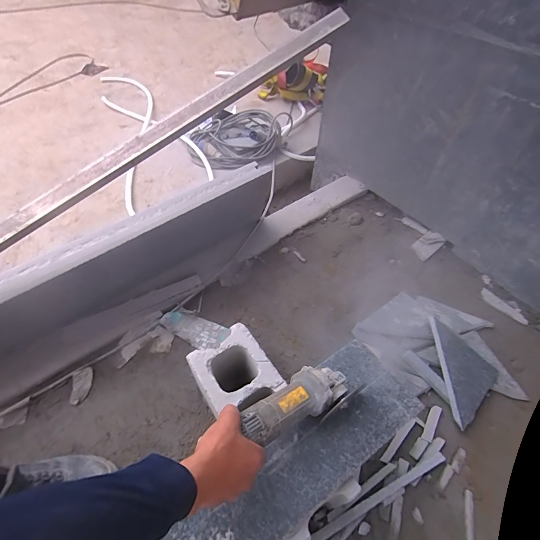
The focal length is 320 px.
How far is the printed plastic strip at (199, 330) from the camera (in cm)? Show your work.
Endpoints: (161, 318), (222, 342)
True span ≈ 18.7 cm
Apparent span = √((222 − 161)² + (342 − 318)²) = 66 px
Distance = focal length × true span ÷ apparent span = 320 × 18.7 ÷ 66 = 90.7 cm
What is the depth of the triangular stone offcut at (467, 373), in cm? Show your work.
Endpoints: (435, 316), (463, 430)
True span ≈ 30.4 cm
Apparent span = √((463 − 435)² + (430 − 316)²) = 117 px
Distance = focal length × true span ÷ apparent span = 320 × 30.4 ÷ 117 = 83.1 cm
